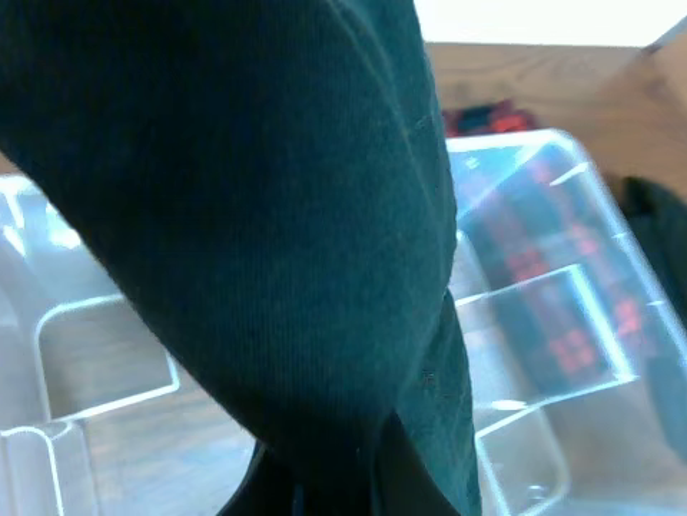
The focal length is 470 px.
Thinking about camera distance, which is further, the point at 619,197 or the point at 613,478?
the point at 619,197

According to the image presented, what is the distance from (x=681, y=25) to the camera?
75.3cm

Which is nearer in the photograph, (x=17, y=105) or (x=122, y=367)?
(x=17, y=105)

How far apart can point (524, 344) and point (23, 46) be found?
41.0cm

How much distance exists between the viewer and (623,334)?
32.3 cm

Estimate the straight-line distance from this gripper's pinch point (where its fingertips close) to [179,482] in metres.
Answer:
0.23

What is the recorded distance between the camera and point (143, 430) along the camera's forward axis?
276 mm

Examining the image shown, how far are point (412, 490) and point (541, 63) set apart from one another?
27.51 inches

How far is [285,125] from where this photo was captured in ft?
0.28

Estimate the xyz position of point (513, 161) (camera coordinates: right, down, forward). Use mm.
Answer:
(125, -72, 349)

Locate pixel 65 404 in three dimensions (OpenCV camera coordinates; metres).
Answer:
(-0.163, 0.086, 0.264)

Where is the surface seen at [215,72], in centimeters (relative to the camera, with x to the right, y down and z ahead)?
(-2.2, -3.2, 8.0)

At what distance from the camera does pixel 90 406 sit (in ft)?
0.88

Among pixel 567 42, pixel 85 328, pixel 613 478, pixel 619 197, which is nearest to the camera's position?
pixel 85 328

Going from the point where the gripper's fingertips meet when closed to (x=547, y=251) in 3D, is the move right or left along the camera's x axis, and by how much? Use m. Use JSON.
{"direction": "right", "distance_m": 0.162}

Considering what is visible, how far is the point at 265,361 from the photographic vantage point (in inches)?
3.15

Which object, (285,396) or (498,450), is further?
(498,450)

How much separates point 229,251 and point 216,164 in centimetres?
1.6

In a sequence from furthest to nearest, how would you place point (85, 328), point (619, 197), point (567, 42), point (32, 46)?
point (567, 42) > point (619, 197) > point (85, 328) > point (32, 46)

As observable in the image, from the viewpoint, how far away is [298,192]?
8.6 centimetres

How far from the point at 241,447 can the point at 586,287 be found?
0.870 ft

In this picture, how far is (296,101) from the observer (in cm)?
8.5

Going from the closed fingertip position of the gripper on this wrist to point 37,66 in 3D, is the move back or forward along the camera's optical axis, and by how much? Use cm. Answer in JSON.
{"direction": "back", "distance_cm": 2.3}

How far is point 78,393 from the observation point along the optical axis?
0.27 meters

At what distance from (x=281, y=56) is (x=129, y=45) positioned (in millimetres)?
26

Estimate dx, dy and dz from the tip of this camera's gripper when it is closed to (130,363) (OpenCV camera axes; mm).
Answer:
(-129, 32, 191)
